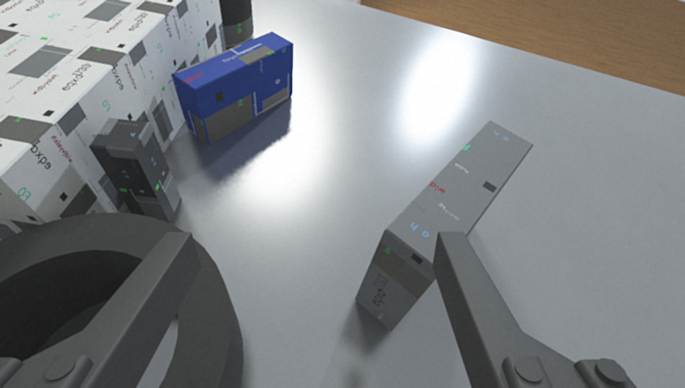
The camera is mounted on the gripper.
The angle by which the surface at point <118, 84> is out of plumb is 0°.
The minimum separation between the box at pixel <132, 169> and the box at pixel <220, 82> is 0.05 metres.
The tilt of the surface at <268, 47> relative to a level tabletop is 0°.
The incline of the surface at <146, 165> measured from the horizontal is 90°.
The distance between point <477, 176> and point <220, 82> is 0.17 metres.
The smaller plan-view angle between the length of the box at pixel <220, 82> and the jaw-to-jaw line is 52°.
